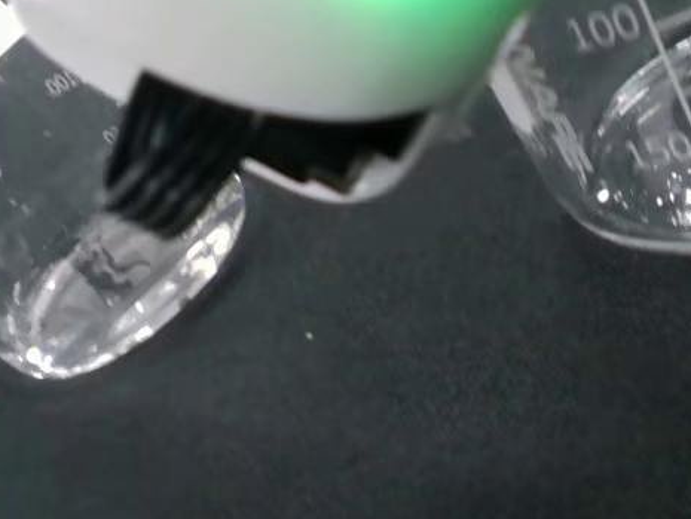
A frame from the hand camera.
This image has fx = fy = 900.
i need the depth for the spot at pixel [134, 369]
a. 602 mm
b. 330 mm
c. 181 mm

c.

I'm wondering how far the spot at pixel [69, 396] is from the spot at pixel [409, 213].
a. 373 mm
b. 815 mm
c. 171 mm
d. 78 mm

d.

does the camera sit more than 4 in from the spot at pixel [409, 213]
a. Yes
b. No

a.

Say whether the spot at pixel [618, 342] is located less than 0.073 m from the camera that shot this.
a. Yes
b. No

b.

